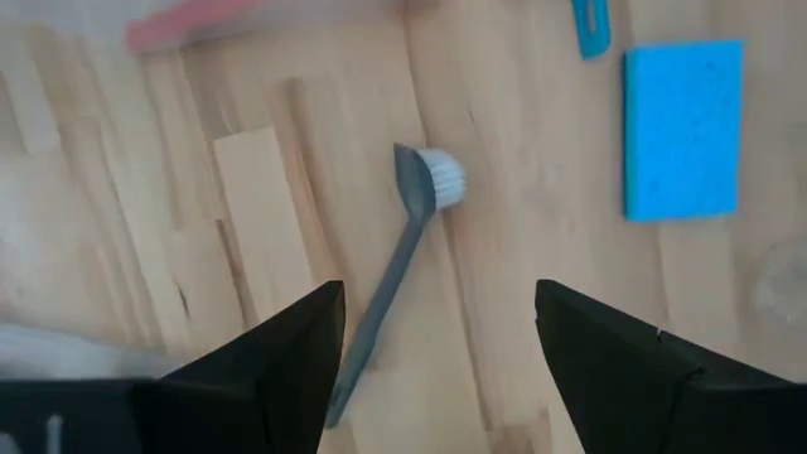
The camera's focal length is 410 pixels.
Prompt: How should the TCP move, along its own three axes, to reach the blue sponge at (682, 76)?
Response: 153 mm to the right, then 60 mm up, then 160 mm forward

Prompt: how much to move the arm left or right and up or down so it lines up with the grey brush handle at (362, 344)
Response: 41 mm to the left, then 112 mm down

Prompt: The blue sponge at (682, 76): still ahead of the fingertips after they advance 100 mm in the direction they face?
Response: Yes

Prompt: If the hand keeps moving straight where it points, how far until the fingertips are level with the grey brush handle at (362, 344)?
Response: 138 mm

